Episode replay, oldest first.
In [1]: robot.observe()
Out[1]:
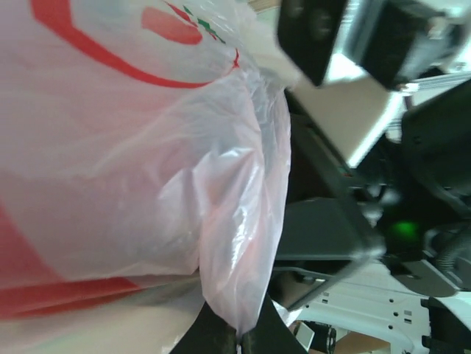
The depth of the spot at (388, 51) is 8.3 centimetres.
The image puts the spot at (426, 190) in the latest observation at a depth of 16.3 centimetres.
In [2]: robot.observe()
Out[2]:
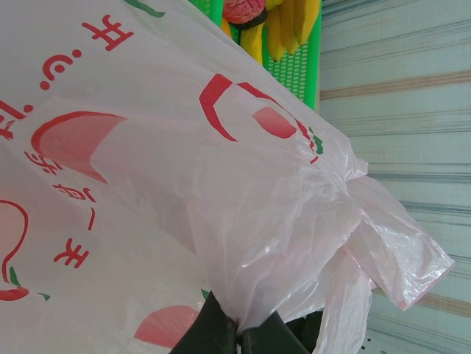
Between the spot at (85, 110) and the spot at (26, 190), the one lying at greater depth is the spot at (26, 190).
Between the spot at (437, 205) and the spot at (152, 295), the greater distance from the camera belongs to the spot at (437, 205).
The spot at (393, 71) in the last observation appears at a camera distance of 70.9 centimetres.
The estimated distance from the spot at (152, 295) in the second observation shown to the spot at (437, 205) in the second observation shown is 75.4 centimetres.
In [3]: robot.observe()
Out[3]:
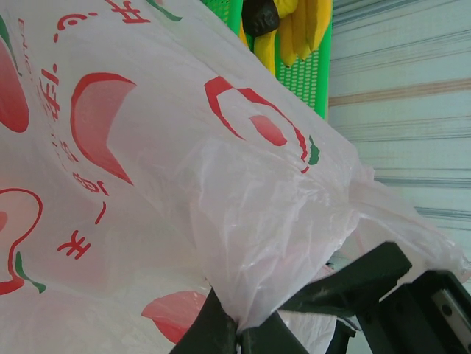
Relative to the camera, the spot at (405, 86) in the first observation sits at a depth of 8.6 centimetres.
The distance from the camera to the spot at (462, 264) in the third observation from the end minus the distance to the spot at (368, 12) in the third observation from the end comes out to 10.2 centimetres.
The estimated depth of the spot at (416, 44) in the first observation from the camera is 7.7 centimetres.
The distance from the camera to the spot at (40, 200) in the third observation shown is 15.5 centimetres.
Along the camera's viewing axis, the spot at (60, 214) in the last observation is 15.5 centimetres out.
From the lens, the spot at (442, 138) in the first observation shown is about 13.9 centimetres away.
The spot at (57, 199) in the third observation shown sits 15.5 centimetres from the camera.
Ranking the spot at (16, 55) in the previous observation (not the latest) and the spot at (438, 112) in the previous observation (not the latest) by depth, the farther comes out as the spot at (438, 112) in the previous observation (not the latest).
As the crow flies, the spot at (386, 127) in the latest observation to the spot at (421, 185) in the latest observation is 17.0 centimetres.
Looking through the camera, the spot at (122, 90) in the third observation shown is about 9.7 centimetres away.
